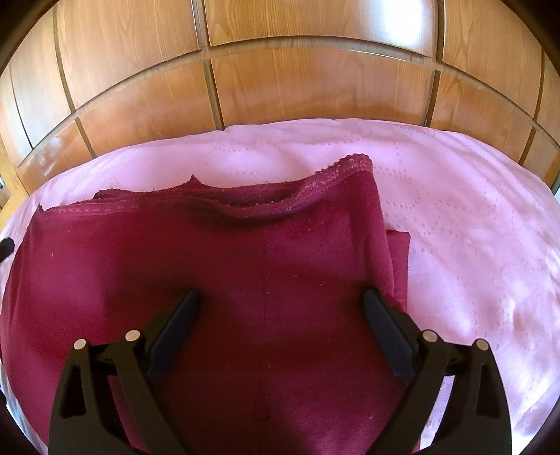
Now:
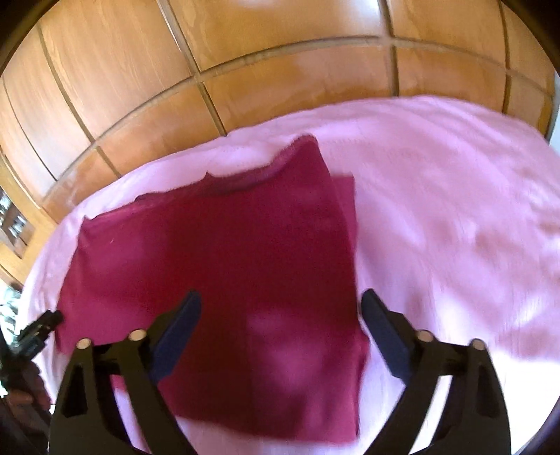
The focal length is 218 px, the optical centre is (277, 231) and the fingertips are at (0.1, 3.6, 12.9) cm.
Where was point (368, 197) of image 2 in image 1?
[420, 262]
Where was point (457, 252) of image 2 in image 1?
[503, 340]
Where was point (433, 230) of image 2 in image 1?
[482, 311]
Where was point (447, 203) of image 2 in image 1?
[493, 275]
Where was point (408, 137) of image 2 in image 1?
[450, 180]
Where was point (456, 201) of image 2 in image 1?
[499, 271]
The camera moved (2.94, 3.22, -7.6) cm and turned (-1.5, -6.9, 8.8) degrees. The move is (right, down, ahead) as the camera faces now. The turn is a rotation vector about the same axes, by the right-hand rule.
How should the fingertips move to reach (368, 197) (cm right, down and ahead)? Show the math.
In image 1: (420, 262)
Lens distortion: too large to triangulate
Depth by eye ≈ 19.2 cm
Right of the camera ≈ 8.6 cm
Down from the camera ≈ -3.3 cm
Offset = (right, down, depth) - fingertips = (8.6, -3.3, 19.2) - (0.1, 3.6, 12.9) = (8.5, -6.9, 6.3) cm
Would closing now pinch that exact spot? no
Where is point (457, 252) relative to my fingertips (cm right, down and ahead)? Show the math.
In image 1: (503, 340)
Lens distortion: too large to triangulate
Depth by eye ≈ 13.7 cm
Right of the camera ≈ 15.3 cm
Down from the camera ≈ 1.8 cm
Offset = (right, down, depth) - fingertips = (15.3, 1.8, 13.7) - (0.1, 3.6, 12.9) = (15.2, -1.8, 0.8) cm
Would closing now pinch that exact spot? no
